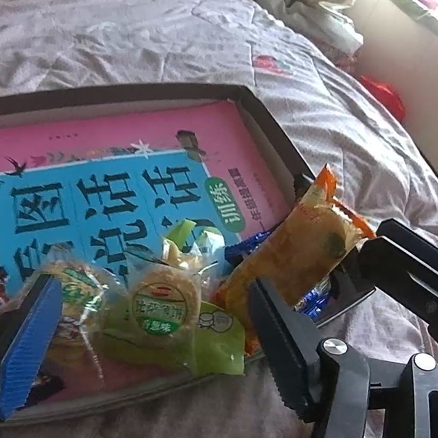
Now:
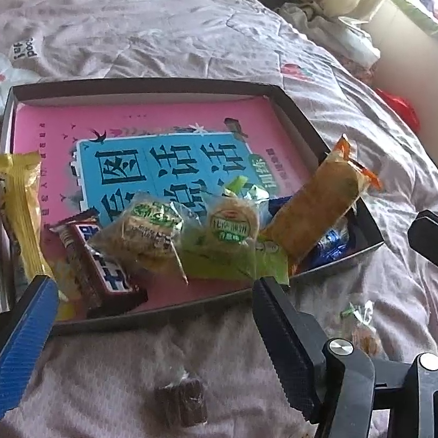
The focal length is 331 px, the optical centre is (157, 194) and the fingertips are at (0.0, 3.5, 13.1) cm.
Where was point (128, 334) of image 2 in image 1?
[42, 428]
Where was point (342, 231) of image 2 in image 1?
[322, 286]
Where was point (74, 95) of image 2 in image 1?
out of view
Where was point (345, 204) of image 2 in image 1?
[326, 268]
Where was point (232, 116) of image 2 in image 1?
[187, 127]
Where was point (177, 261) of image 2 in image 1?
[89, 352]
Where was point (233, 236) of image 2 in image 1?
[161, 325]
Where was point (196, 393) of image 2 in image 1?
out of view
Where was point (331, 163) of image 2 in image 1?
[309, 210]
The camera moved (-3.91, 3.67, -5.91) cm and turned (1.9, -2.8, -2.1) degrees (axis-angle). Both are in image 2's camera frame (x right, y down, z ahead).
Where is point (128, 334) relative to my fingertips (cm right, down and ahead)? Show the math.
In image 1: (42, 428)
Lens distortion: too large to triangulate
Estimated depth ~ 18.9 cm
Right of the camera ~ -1.8 cm
Down from the camera ~ 8.5 cm
From the fingertips = (right, down, depth) - fingertips = (-1.8, 8.5, 18.9) - (0.0, 3.5, 13.1) = (-1.8, 5.0, 5.8) cm
If I closed now, would that point be between the fingertips? no
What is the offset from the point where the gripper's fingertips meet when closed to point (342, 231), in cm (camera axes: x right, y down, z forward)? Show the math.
In image 1: (322, 286)
Lens distortion: large, but it has little effect on this depth
Corrected for the turn = (322, 286) rotated by (-1.9, 2.8, 2.1) degrees = (341, 307)
Shift in y = 307 - 231 = 76 px
Pixels from centre = 307 - 194 = 113 px
Depth = (focal length * move down - pixels from centre * move ahead) / shift = (331 * 3.67 - 113 * (-5.91)) / 76 = (1214.77 - (-667.83)) / 76 = 1882.6 / 76 = 24.8 cm
Right of the camera ~ 15.7 cm
Down from the camera ~ 3.1 cm
From the fingertips = (right, down, depth) - fingertips = (15.7, 3.1, 24.8) - (0.0, 3.5, 13.1) = (15.7, -0.4, 11.7) cm
If I closed now, would that point be between the fingertips? no
